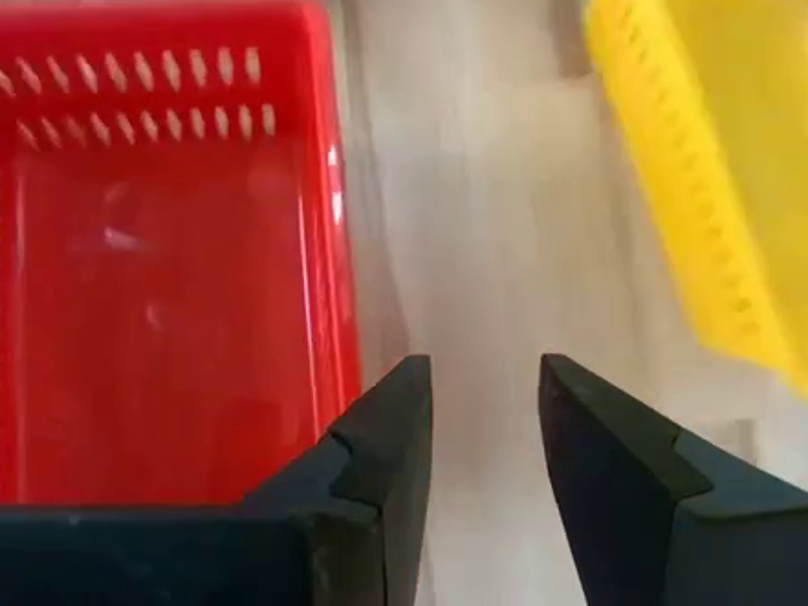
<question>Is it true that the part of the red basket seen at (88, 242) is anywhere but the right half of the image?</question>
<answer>Yes.</answer>
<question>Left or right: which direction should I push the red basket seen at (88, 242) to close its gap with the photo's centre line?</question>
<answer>Right.</answer>
